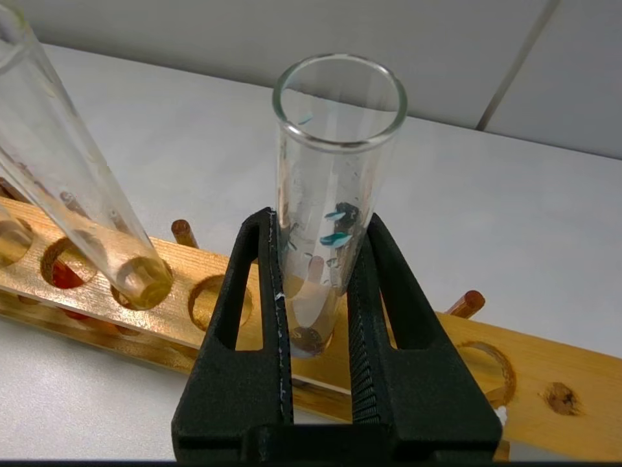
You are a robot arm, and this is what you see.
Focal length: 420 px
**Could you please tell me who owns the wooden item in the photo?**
Sorry, the photo can't tell me that.

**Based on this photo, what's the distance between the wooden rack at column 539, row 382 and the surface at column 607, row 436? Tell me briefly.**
0.9 inches or so.

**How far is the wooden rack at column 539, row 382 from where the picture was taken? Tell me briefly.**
The depth is 5.6 inches.

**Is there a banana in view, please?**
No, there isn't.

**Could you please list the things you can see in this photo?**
I can see two clear glass tubes, a wooden rack with round holes and pegs, a black gripper, a pale tabletop and a light-coloured wall.

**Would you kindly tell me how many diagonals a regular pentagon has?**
A regular pentagon has five diagonals.

